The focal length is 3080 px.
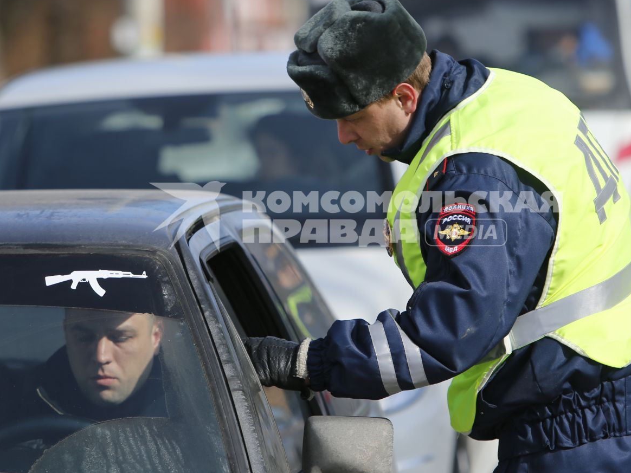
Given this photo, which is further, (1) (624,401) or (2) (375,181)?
(2) (375,181)

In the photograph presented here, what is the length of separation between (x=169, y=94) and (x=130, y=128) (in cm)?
26

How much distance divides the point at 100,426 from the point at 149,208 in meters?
0.82

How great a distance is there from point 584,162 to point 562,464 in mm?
593

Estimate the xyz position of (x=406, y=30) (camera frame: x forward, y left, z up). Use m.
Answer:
(5.86, -0.17, 0.39)

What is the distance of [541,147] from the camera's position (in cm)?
582

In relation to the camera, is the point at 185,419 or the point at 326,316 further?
the point at 326,316

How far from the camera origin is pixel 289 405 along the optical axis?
21.0ft

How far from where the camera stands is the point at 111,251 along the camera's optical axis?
549 centimetres

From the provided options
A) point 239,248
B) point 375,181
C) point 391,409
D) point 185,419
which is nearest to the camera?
point 185,419

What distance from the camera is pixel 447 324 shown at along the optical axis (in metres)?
5.54

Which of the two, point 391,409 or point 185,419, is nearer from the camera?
point 185,419

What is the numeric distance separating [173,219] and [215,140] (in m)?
5.35

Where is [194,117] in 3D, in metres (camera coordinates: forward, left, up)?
(11.20, 0.44, 0.43)

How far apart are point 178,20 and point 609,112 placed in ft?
185

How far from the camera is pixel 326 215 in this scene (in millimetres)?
10719

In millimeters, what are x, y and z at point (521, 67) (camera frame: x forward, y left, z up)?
(19026, -1274, 1047)

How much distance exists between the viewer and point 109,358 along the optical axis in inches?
211

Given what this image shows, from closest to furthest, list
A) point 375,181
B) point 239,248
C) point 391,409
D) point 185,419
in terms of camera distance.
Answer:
point 185,419 → point 239,248 → point 391,409 → point 375,181

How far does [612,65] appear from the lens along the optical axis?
1810cm

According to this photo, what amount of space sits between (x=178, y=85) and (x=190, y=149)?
494 mm

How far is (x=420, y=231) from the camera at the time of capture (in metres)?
5.90

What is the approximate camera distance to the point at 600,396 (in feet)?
20.0
